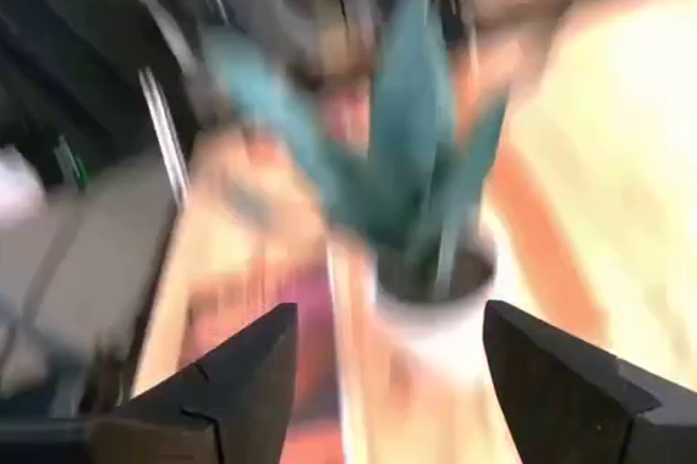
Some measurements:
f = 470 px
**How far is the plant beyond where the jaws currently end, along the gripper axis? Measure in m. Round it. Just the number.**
0.14

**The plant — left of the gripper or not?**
No.

